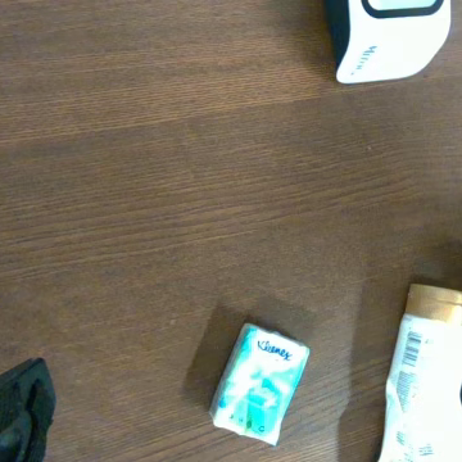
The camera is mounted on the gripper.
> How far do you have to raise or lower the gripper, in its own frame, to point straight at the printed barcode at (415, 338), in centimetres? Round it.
down: 15cm
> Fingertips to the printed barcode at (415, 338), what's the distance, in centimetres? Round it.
28cm
